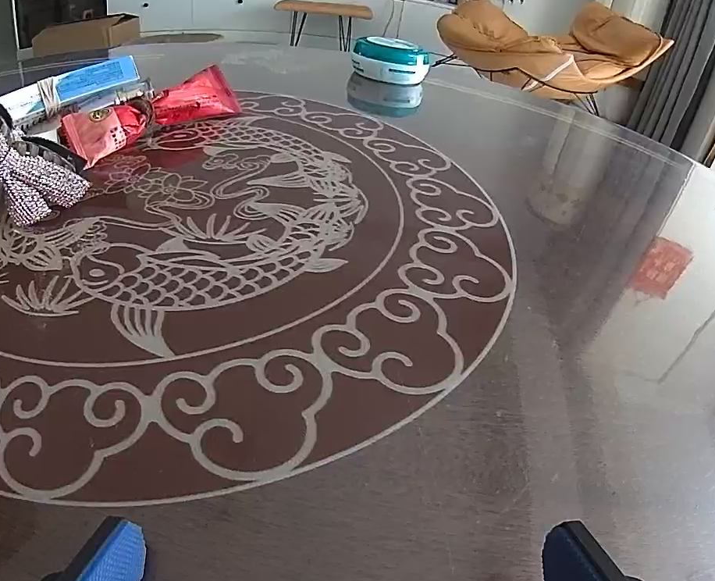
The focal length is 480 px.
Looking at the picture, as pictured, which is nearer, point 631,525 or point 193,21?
point 631,525

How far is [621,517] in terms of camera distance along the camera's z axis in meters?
0.126

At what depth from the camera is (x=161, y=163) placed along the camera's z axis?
0.250 meters

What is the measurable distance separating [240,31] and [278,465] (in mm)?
2904

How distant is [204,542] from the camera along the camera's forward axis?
10.5cm

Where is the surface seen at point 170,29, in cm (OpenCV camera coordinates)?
(-108.7, -165.1, 246.9)

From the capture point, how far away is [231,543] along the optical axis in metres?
0.106

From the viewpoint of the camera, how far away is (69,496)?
0.350ft

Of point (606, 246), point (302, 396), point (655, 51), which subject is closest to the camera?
point (302, 396)

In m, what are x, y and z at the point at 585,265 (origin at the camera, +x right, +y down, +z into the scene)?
(0.119, -0.017, 0.233)

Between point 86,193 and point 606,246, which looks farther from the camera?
point 606,246

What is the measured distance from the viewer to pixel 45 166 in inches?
7.39

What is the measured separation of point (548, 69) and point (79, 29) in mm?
2421

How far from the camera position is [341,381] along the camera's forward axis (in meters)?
0.151

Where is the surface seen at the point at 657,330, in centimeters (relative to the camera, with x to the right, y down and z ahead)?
(14.8, 1.3, 20.4)

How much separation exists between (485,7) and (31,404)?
2.209m

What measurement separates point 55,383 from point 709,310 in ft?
1.073

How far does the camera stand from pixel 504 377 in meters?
0.164

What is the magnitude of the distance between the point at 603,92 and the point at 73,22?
119.77 inches

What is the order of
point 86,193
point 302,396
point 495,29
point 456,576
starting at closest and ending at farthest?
point 456,576 → point 302,396 → point 86,193 → point 495,29

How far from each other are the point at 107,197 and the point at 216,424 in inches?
5.94

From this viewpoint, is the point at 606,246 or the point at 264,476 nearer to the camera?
the point at 264,476

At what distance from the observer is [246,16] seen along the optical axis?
2.407 metres
